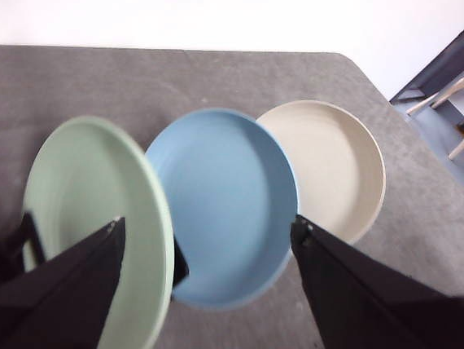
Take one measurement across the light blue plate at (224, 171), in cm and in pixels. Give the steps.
True size: about 19.8 cm
Edge pixels: (209, 109), (246, 301)
Apparent size = sqrt((246 - 209)^2 + (301 - 109)^2) = 196 px
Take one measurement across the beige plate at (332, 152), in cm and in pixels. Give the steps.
True size: about 18.6 cm
Edge pixels: (303, 101), (363, 234)
Apparent size = sqrt((363 - 303)^2 + (234 - 101)^2) = 146 px
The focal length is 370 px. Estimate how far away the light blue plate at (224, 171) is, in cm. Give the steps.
Depth = focal length * true size / apparent size = 370 * 19.8 / 196 = 37.4 cm
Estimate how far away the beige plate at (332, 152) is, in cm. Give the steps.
Depth = focal length * true size / apparent size = 370 * 18.6 / 146 = 47.1 cm
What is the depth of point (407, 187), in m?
0.760
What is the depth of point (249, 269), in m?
0.365
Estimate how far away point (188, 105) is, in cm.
63.2
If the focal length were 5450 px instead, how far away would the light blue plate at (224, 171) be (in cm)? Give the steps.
Depth = focal length * true size / apparent size = 5450 * 19.8 / 196 = 550.6 cm
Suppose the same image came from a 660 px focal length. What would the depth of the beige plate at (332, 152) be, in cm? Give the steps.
Depth = focal length * true size / apparent size = 660 * 18.6 / 146 = 84.1 cm
